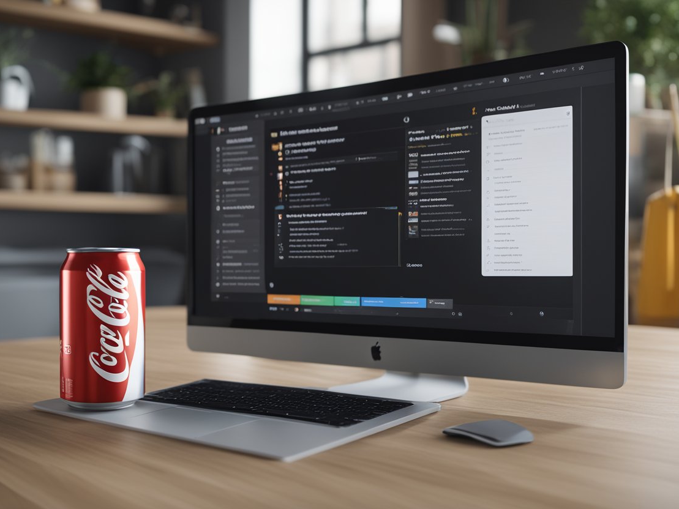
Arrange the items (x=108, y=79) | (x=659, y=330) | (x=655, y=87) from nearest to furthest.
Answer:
(x=659, y=330) → (x=655, y=87) → (x=108, y=79)

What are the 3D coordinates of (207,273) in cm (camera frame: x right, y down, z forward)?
(-20, 3, 110)

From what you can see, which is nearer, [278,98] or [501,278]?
[501,278]

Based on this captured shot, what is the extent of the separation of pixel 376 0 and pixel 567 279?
3725 millimetres

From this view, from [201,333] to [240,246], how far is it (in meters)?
0.15

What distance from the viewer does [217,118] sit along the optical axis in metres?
1.09

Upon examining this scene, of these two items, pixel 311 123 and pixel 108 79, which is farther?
pixel 108 79

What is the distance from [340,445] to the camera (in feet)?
2.19

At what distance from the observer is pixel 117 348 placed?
0.75 m

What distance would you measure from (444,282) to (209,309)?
40cm

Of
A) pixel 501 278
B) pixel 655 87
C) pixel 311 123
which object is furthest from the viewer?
pixel 655 87

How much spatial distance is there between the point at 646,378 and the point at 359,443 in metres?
0.54

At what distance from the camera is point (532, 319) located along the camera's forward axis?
2.63 ft

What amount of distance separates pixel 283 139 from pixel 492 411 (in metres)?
0.47

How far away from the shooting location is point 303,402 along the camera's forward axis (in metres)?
0.80

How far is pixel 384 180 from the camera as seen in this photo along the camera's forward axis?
0.92m

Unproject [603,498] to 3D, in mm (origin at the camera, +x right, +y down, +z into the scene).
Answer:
(192, 178, 518)

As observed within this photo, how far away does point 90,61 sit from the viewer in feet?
12.4

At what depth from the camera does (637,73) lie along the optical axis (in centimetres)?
311

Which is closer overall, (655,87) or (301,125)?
(301,125)

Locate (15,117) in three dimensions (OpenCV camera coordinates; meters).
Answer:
(-1.60, -0.68, 3.56)

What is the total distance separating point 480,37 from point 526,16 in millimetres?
934

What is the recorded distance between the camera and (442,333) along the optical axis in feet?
2.84
